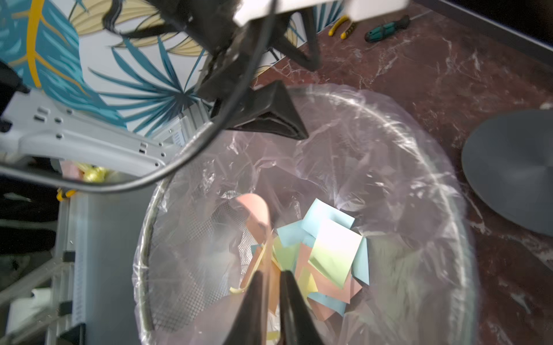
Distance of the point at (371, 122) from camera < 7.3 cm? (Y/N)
N.
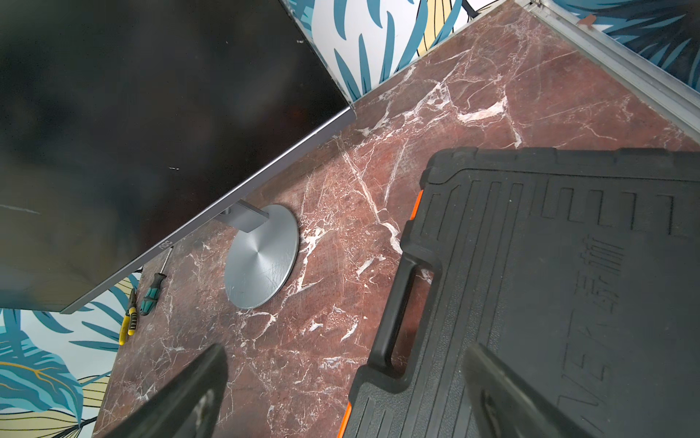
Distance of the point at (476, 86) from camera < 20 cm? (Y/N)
N.
